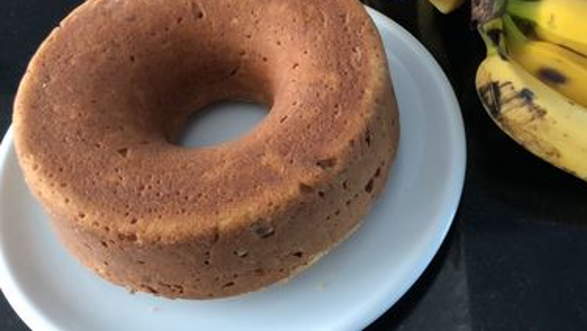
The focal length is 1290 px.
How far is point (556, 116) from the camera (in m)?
0.705
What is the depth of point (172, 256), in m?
0.659
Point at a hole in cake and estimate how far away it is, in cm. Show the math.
Location: (221, 123)
Edges: (177, 138), (266, 109)
Size in pixels = √((266 − 177)² + (138 − 109)²) = 94 px
True size ≈ 5.5 cm
Distance = focal length × true size / size in pixels = 1290 × 5.5 / 94 = 75.5 cm
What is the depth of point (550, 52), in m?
0.733
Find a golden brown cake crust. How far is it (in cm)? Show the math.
Location: (180, 72)
Edges: (27, 179), (387, 66)
Size in pixels = √((387 − 27)² + (179 − 66)²) = 377 px
True size ≈ 20.1 cm
Distance = focal length × true size / size in pixels = 1290 × 20.1 / 377 = 68.8 cm
